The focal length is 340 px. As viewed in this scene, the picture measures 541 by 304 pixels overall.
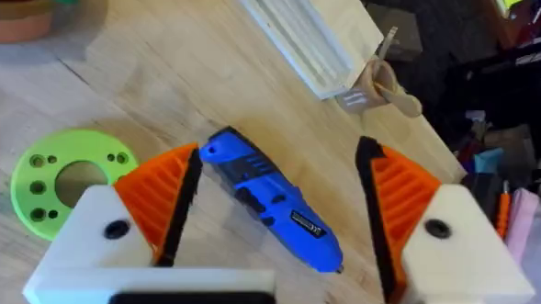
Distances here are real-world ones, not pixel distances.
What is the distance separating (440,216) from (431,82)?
7.485 feet

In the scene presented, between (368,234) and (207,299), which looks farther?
(368,234)

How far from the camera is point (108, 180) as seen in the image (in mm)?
268

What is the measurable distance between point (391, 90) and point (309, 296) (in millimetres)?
272

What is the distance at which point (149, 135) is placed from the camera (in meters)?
0.31

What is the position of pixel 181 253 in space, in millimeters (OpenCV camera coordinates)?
(-82, 93, 311)

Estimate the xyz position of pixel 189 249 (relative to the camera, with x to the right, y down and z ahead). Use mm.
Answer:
(-76, 91, 316)

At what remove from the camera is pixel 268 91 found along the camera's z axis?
0.40 metres

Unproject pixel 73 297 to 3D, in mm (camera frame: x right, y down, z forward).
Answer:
(-56, 41, 96)

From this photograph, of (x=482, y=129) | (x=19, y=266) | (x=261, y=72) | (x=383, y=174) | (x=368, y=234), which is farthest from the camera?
(x=482, y=129)

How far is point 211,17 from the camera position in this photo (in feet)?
1.22

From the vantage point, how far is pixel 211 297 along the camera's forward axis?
3.56 inches

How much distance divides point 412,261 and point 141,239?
0.287 ft

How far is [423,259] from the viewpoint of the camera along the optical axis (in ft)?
0.34

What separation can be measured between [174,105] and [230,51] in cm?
9.5

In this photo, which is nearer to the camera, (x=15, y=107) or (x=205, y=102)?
(x=15, y=107)

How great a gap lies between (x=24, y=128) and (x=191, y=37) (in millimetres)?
176

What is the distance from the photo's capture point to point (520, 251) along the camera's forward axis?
0.49 meters

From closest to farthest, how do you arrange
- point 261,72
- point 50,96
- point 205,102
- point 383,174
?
point 383,174 < point 50,96 < point 205,102 < point 261,72

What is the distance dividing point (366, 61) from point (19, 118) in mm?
370

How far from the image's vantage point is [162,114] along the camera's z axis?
321mm

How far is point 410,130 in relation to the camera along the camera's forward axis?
1.795 ft

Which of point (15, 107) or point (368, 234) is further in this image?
point (368, 234)
